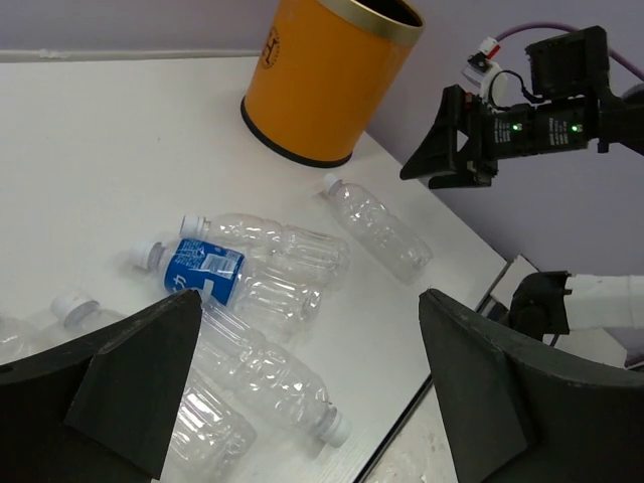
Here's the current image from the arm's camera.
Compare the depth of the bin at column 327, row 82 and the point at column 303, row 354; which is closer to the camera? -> the point at column 303, row 354
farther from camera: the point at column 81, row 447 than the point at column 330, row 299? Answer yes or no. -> no
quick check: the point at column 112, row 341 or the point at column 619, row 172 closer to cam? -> the point at column 112, row 341
